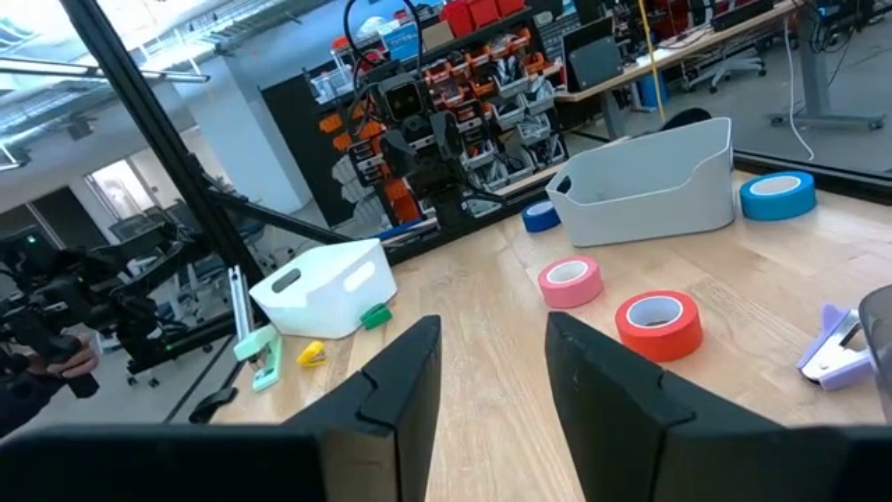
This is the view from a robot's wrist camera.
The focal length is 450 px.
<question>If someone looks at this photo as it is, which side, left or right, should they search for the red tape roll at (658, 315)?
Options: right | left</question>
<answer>right</answer>
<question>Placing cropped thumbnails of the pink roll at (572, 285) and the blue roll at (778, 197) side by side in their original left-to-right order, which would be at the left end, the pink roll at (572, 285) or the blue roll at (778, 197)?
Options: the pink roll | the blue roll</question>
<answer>the pink roll</answer>
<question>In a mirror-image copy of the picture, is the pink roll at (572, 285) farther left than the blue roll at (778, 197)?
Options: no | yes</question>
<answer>no</answer>
